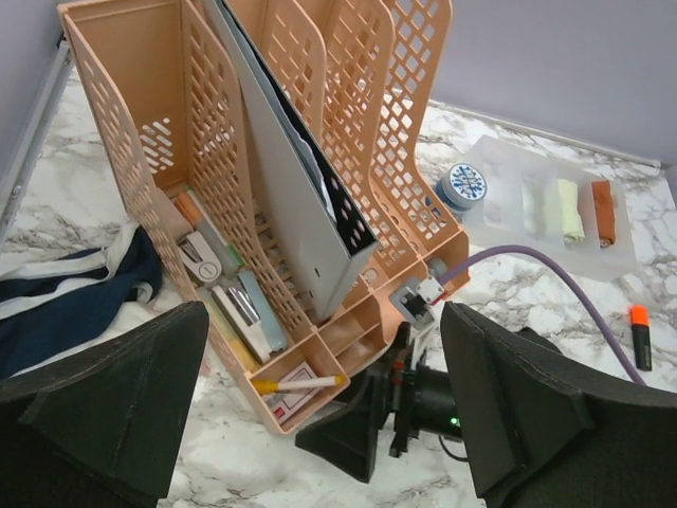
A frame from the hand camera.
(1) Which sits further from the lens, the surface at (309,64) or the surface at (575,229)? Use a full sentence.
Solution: In this photo, of the surface at (575,229) and the surface at (309,64), the more distant one is the surface at (575,229).
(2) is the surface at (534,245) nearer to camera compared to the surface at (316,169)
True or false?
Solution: false
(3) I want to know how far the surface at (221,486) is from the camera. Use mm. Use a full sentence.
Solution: The distance between the lens and the surface at (221,486) is 428 mm.
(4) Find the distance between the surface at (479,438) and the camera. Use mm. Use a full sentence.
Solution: From where the picture was taken, the surface at (479,438) is about 109 mm away.
